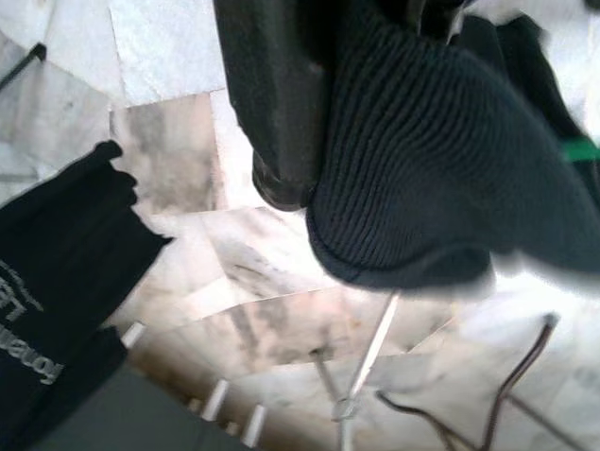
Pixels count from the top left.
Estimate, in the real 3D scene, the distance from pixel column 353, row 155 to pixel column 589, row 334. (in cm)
Best guess: 119.6 cm.
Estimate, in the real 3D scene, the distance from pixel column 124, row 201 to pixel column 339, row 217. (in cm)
Best guess: 87.4 cm.
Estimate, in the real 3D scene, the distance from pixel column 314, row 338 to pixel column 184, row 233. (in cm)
Best guess: 51.8 cm.
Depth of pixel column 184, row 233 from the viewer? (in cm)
Around 108.9 cm.
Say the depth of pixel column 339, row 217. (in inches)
Depth: 3.2 in.
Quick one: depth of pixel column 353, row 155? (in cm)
I'd say 6.8 cm.
